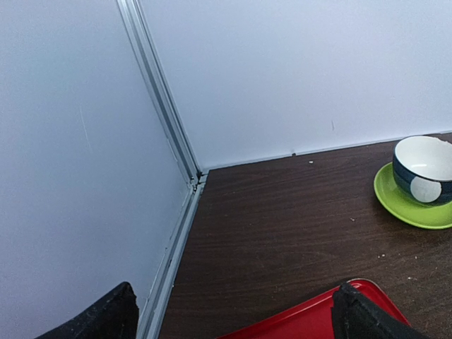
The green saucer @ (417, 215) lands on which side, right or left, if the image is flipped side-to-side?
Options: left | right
left
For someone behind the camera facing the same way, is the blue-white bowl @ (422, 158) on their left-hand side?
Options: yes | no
no
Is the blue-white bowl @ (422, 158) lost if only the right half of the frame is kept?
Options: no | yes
no
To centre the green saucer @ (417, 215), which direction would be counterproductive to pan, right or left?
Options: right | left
left
